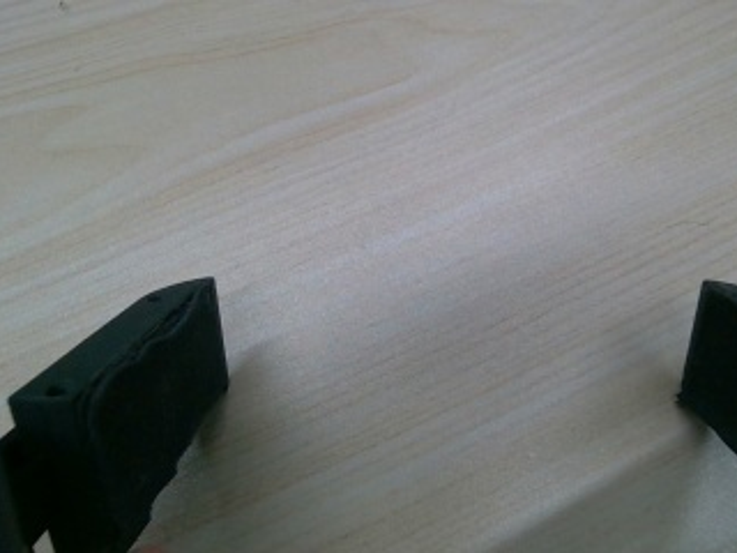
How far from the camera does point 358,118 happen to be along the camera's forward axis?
0.130 m

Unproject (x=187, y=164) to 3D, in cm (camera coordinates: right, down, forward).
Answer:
(-4.4, -2.8, 12.8)

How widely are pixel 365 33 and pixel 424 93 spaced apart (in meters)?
0.030

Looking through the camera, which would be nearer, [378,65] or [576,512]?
[576,512]

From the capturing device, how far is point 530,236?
11.1cm

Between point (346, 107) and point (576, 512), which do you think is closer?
point (576, 512)

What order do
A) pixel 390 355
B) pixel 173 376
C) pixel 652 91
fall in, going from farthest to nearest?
pixel 652 91
pixel 390 355
pixel 173 376

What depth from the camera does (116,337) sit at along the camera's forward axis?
7.1 centimetres

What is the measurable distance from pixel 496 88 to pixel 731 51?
0.069m

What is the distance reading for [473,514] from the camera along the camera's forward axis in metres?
0.087

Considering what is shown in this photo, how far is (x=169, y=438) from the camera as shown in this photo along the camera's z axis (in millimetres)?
74

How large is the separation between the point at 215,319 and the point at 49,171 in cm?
7.6

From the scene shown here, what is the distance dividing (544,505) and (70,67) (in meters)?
0.164

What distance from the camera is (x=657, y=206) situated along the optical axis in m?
0.111

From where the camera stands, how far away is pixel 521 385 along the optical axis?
9.6 centimetres

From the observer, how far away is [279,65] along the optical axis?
0.141m

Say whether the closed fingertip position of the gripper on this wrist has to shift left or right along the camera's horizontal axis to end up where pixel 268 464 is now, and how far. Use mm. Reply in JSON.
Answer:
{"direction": "left", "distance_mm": 37}

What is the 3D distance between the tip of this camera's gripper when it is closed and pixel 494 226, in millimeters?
21

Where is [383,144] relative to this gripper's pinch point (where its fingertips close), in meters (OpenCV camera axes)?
(-0.015, -0.041, 0.014)

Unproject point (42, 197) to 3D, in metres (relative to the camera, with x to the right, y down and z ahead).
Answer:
(-0.078, -0.019, 0.127)

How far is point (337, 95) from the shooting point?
0.135 m

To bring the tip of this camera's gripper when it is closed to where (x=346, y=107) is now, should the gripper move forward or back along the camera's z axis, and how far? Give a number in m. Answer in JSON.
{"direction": "forward", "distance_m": 0.020}

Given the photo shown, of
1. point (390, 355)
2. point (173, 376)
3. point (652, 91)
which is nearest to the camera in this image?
point (173, 376)

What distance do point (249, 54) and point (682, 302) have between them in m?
0.129

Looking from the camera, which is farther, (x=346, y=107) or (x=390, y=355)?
(x=346, y=107)

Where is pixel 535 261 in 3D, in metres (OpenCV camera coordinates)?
(0.037, -0.003, 0.108)

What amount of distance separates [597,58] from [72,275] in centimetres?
14.4
